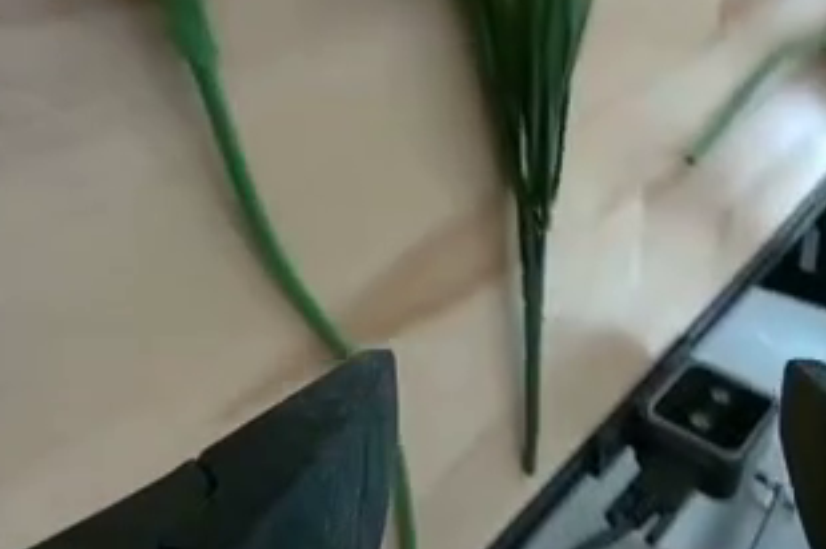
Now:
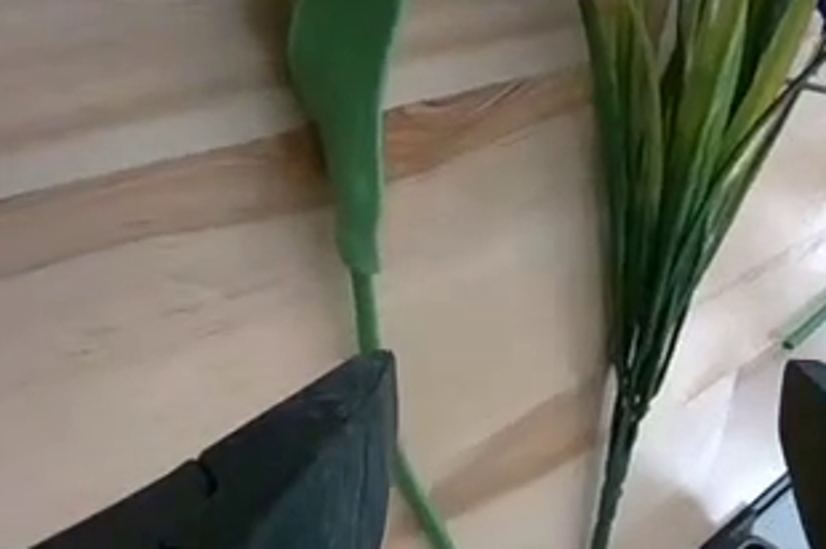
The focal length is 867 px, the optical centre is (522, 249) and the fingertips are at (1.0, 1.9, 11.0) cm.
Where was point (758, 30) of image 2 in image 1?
out of view
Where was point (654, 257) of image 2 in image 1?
[522, 52]
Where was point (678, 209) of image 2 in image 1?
out of view
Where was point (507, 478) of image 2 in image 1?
[417, 305]
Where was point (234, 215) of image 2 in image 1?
[43, 10]
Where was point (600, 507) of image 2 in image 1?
[526, 336]
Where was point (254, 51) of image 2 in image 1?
out of view
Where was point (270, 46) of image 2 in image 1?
out of view
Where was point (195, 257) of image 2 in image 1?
[9, 59]
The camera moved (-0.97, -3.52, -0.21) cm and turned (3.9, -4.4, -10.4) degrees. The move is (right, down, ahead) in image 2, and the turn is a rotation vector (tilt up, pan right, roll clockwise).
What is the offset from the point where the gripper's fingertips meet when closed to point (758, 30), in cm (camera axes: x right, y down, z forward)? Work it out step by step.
Same point in image 1: out of view, so can't triangulate
Depth by eye ≈ 20.0 cm
Right of the camera = (x − centre x) × depth ÷ focal length = (758 − 522) × 20.0 ÷ 867 = 5.4 cm
Down from the camera = (y − centre y) × depth ÷ focal length = (30 − 249) × 20.0 ÷ 867 = -5.1 cm
Offset = (right, down, depth) − fingertips = (5.4, -5.1, 20.0) − (1.0, 1.9, 11.0) = (4.4, -7.0, 9.0) cm
Between the fingers? no
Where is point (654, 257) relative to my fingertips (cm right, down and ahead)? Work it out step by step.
Same point in image 1: (522, 52)
Lens distortion: small
With the camera's turn undone = (522, 52) rotated by (-3.9, 4.4, 10.4) degrees = (618, 121)
Shift in y = 121 − 257 = -136 px
Pixels from centre = 121 − 249 = -128 px
Depth = (focal length × move down − pixels from centre × move ahead) ÷ shift = (867 × (-3.52) − (-128) × (-0.21)) ÷ (-136) = (-3051.84 − 26.88) ÷ (-136) = -3078.72 ÷ (-136) = 22.6 cm
Right of the camera = (x − centre x) × depth ÷ focal length = (654 − 522) × 22.6 ÷ 867 = 3.4 cm
Down from the camera = (y − centre y) × depth ÷ focal length = (257 − 249) × 22.6 ÷ 867 = 0.2 cm
Offset = (right, down, depth) − fingertips = (3.4, 0.2, 22.6) − (1.0, 1.9, 11.0) = (2.4, -1.7, 11.6) cm
Between the fingers? no
